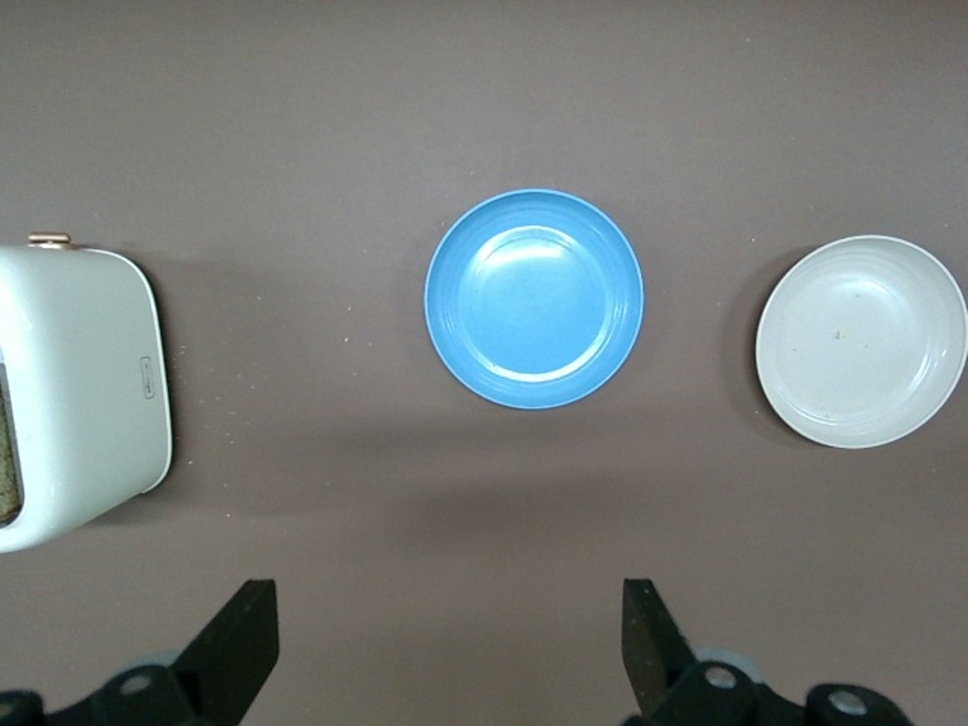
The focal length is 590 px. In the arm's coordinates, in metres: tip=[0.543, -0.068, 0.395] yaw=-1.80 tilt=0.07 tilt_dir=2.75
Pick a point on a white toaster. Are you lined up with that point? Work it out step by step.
White toaster: pixel (85, 427)
Spot straight below the gripper: (482, 368)
Gap right in the picture ≈ -0.297 m
Gap up in the picture ≈ -0.019 m
Picture right, in the arm's axes = (cos(yaw), sin(yaw)) = (cos(-1.80), sin(-1.80)) = (-0.227, -0.974)
Picture up, in the arm's axes = (-sin(yaw), cos(yaw)) = (0.974, -0.227)
Move = gap right · picture right + gap up · picture up = -0.297 · (-0.227, -0.974) + (-0.019) · (0.974, -0.227) = (0.049, 0.294) m
Goal = tip + move = (0.543, -0.068) + (0.049, 0.294) = (0.592, 0.226) m
Distance to move = √(0.049² + 0.294²) = 0.298 m
Lined up (within 0.02 m)? 0.298 ≥ 0.02, so no
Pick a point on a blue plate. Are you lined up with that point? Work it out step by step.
Blue plate: pixel (536, 294)
Spot straight below the gripper: (482, 368)
Gap right in the picture ≈ 0.051 m
Gap up in the picture ≈ 0.068 m
Picture right, in the arm's axes = (cos(yaw), sin(yaw)) = (cos(-1.80), sin(-1.80)) = (-0.227, -0.974)
Picture up, in the arm's axes = (-sin(yaw), cos(yaw)) = (0.974, -0.227)
Move = gap right · picture right + gap up · picture up = 0.051 · (-0.227, -0.974) + 0.068 · (0.974, -0.227) = (0.055, -0.065) m
Goal = tip + move = (0.543, -0.068) + (0.055, -0.065) = (0.598, -0.133) m
Distance to move = √(0.055² + (-0.065)²) = 0.085 m
Lined up (within 0.02 m)? 0.085 ≥ 0.02, so no
